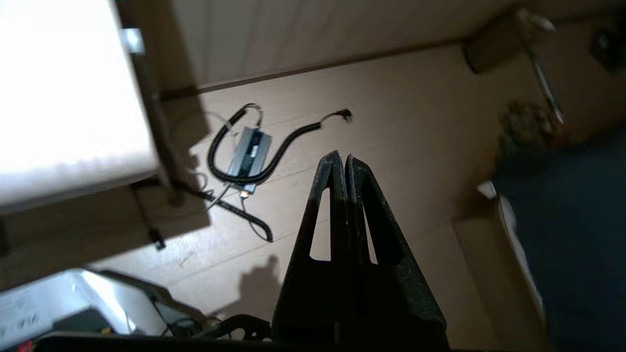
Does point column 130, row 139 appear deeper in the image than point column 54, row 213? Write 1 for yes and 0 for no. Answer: 0
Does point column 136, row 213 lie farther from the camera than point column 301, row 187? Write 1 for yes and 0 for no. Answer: 0
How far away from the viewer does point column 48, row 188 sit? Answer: approximately 27.3 cm
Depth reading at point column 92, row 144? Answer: approximately 28.7 cm
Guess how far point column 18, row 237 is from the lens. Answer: approximately 81.2 cm
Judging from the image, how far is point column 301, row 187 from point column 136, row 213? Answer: approximately 49.6 cm
